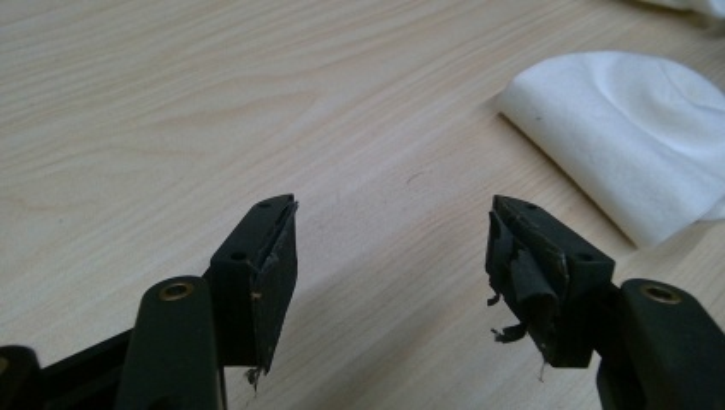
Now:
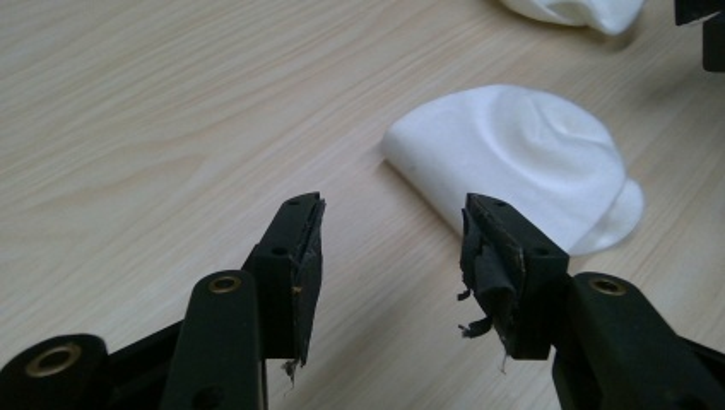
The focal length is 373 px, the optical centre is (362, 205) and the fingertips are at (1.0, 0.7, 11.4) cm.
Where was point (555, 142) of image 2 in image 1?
[685, 104]
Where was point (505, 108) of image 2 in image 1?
[628, 69]
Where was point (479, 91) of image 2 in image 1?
[596, 54]
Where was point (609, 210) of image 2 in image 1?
out of view
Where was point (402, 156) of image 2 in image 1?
[528, 106]
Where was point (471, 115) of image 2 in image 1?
[591, 75]
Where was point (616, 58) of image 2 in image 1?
[723, 42]
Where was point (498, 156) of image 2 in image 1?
[624, 114]
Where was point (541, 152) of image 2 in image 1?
[670, 113]
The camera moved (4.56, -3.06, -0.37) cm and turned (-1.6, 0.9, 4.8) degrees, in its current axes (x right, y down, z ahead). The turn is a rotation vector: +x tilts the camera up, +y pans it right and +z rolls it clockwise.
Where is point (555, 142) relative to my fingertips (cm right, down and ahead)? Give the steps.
Same point in image 1: (685, 104)
Lens distortion: small
Without the rotation = (685, 104) rotated by (1.6, -0.9, -4.8) degrees = (668, 68)
Shift in x = 668 − 555 = 113 px
Pixels from centre = 668 − 362 = 306 px
Depth = (focal length × move right − pixels from centre × move ahead) / shift = (373 × 4.56 − 306 × (-0.37)) / 113 = (1700.88 − (-113.22)) / 113 = 1814.1 / 113 = 16.1 cm
Right of the camera = (x − centre x) × depth / focal length = (555 − 362) × 16.1 / 373 = 8.3 cm
Down from the camera = (y − centre y) × depth / focal length = (142 − 205) × 16.1 / 373 = -2.7 cm
Offset = (right, down, depth) − fingertips = (8.3, -2.7, 16.1) − (1.0, 0.7, 11.4) = (7.3, -3.4, 4.7) cm
If I closed now, would that point be between the fingertips? no
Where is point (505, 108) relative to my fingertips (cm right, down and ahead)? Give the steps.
Same point in image 1: (628, 69)
Lens distortion: small
Without the rotation = (628, 69) rotated by (1.6, -0.9, -4.8) degrees = (610, 37)
Shift in x = 610 − 505 = 105 px
Pixels from centre = 610 − 362 = 248 px
Depth = (focal length × move right − pixels from centre × move ahead) / shift = (373 × 4.56 − 248 × (-0.37)) / 105 = (1700.88 − (-91.76)) / 105 = 1792.64 / 105 = 17.1 cm
Right of the camera = (x − centre x) × depth / focal length = (505 − 362) × 17.1 / 373 = 6.6 cm
Down from the camera = (y − centre y) × depth / focal length = (108 − 205) × 17.1 / 373 = -4.4 cm
Offset = (right, down, depth) − fingertips = (6.6, -4.4, 17.1) − (1.0, 0.7, 11.4) = (5.6, -5.1, 5.7) cm
If I closed now, would that point be between the fingertips? no
